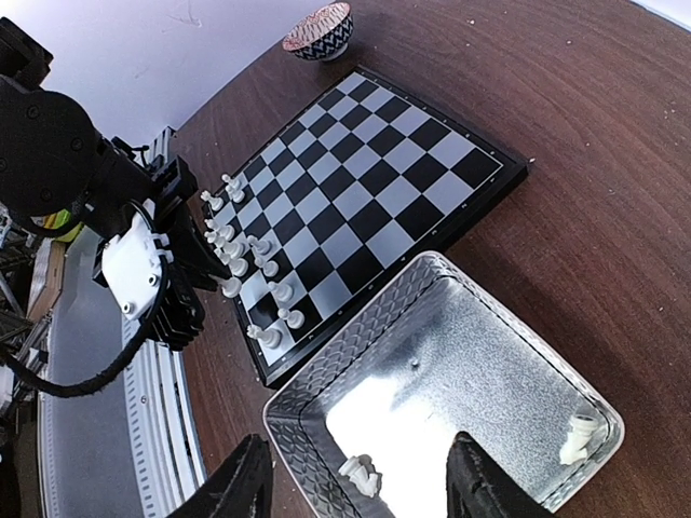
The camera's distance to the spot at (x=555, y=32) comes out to 12.6 inches.
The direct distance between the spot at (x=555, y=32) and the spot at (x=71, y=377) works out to 35.8 inches.
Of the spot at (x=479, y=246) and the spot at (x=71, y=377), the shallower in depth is the spot at (x=479, y=246).
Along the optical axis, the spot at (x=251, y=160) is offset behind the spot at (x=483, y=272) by 7.5 inches.
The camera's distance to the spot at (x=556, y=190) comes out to 10.0 inches.
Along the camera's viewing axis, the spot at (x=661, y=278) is 7.4 inches out.
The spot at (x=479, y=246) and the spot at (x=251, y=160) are 12.3 inches apart.
